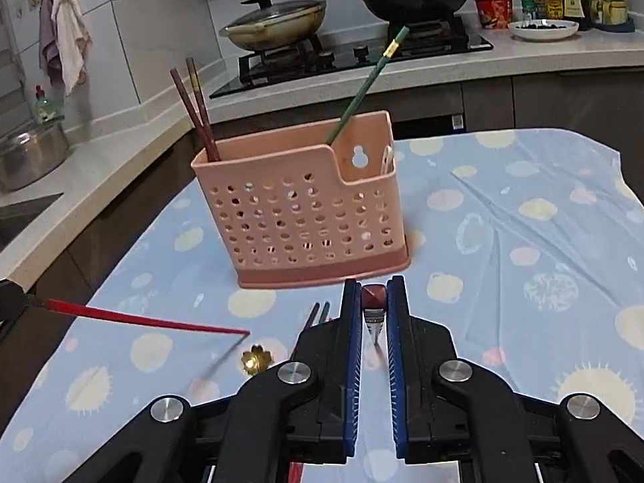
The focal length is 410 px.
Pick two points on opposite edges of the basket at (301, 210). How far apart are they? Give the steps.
Actual span ≈ 16.0 cm
Edges: (288, 127), (313, 285)
Span in the image = √((313 - 288)² + (285 - 127)²) = 160 px
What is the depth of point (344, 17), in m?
1.381
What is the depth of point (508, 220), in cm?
44.3
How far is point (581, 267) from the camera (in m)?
0.355
